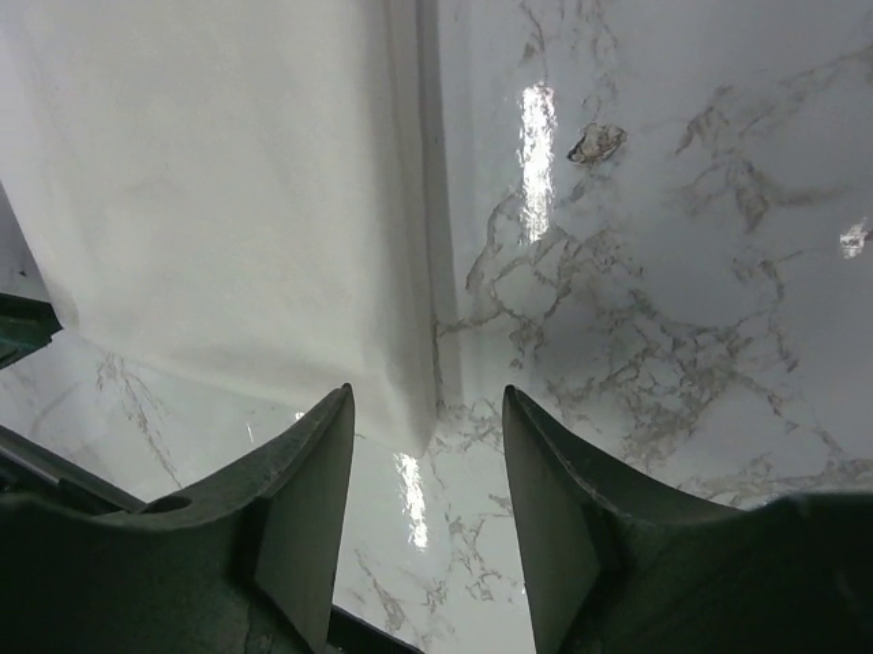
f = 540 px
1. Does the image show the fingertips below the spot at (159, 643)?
no
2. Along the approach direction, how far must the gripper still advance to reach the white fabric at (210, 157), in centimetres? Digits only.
7.4
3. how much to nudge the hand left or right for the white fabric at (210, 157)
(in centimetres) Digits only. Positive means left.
7.0
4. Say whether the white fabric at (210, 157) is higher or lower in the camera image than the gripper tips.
higher
